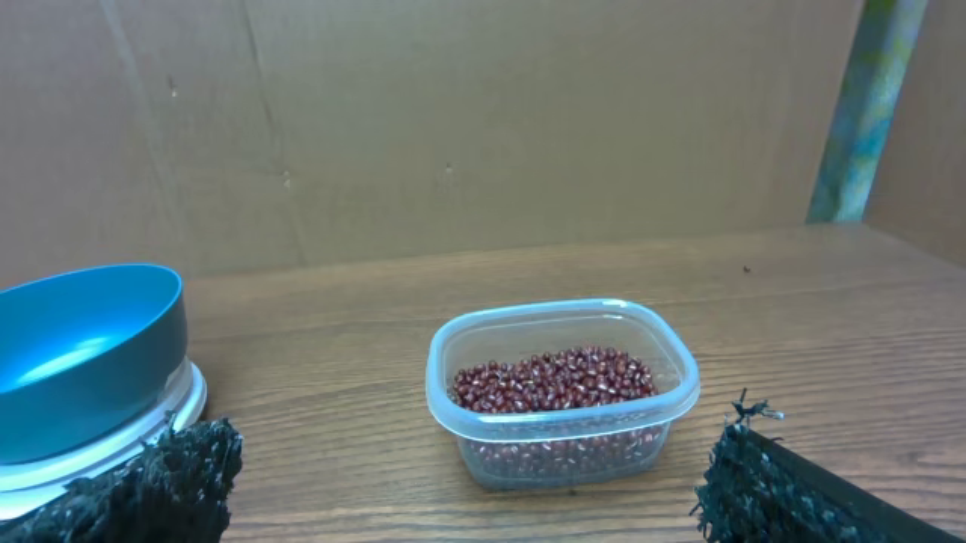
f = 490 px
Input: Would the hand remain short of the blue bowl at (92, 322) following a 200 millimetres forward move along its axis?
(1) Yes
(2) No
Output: 1
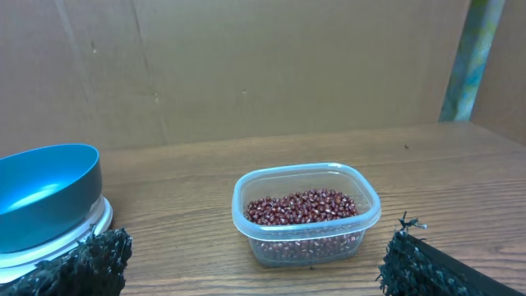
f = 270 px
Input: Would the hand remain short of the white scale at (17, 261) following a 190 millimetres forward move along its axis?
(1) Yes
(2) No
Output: 2
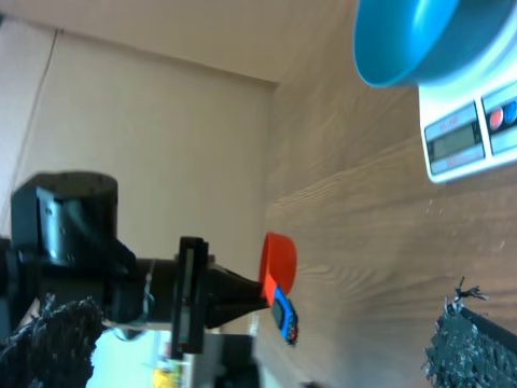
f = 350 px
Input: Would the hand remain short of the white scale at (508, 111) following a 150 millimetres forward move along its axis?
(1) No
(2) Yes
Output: 2
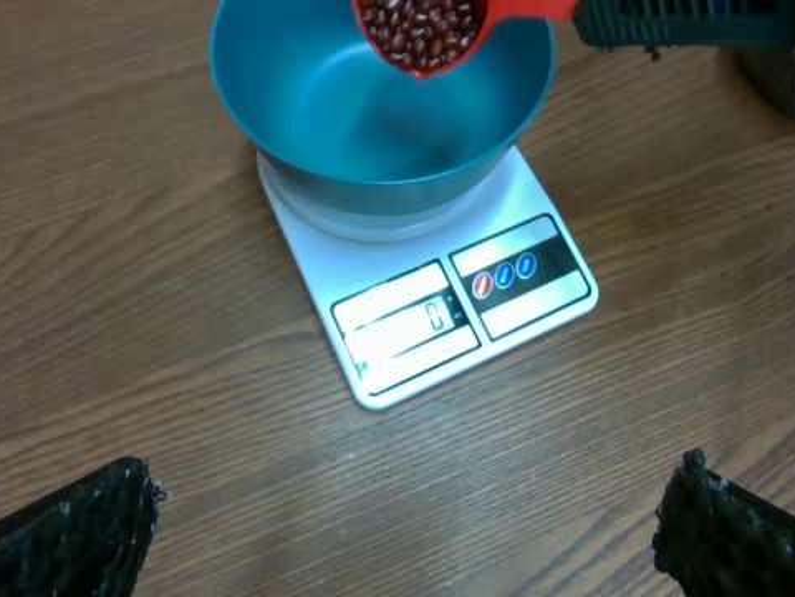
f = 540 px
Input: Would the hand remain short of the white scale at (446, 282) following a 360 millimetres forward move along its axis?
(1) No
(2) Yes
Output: 1
